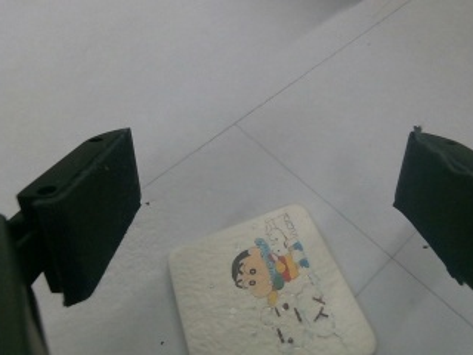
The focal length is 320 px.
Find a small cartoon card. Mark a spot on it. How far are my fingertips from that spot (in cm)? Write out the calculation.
Where the fingertips would meet: at (261, 163), depth ≈ 10.8 cm
Small cartoon card: at (265, 296), depth ≈ 11.3 cm
Forward = object depth − fingertip depth = 11.3 − 10.8 = 0.5 cm
Right of the fingertips ≈ 0.2 cm
Down from the fingertips ≈ 4.7 cm
Straight-line distance = √(forward² + right² + down²) = √(0.5² + 0.2² + 4.7²) = 4.7 cm
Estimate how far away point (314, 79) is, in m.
0.175
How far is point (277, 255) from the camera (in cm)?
12.1
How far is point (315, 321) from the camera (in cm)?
10.8
